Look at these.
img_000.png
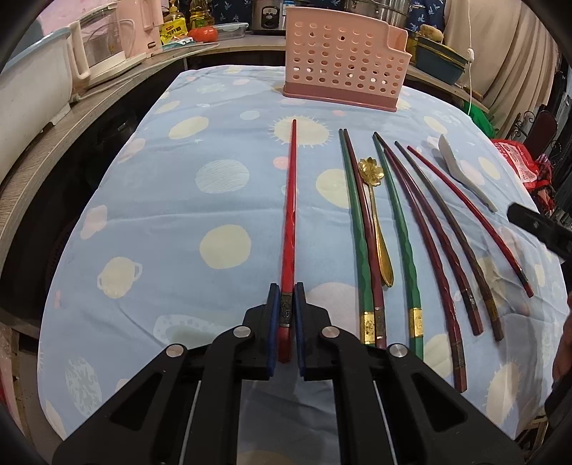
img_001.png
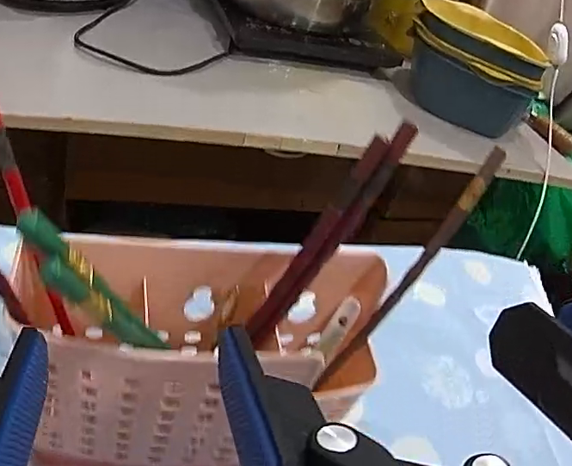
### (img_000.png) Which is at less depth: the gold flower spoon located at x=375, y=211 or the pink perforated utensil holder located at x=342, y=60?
the gold flower spoon

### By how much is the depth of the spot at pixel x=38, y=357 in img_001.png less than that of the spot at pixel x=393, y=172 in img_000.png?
9.2 centimetres

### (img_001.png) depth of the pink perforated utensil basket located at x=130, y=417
24.1 centimetres

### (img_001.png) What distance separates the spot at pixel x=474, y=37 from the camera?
65.4 centimetres

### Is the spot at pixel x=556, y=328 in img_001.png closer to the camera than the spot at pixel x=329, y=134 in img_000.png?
yes

